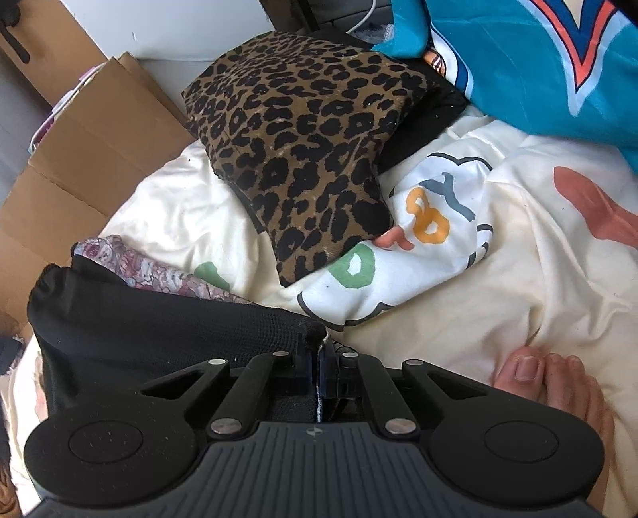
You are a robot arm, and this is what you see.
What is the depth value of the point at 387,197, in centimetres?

22.0 centimetres

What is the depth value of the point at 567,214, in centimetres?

14.1 centimetres

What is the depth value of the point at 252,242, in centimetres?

24.2 centimetres

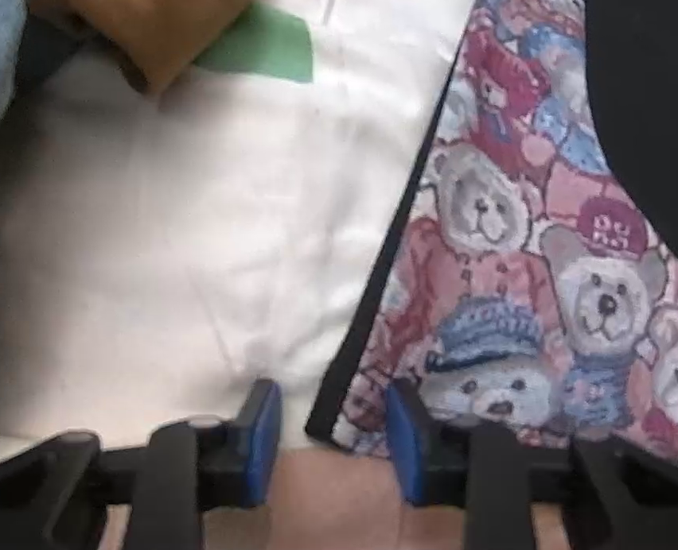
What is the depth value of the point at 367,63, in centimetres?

20.2 centimetres

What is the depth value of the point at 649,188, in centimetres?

21.1 centimetres

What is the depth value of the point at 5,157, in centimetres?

15.7 centimetres

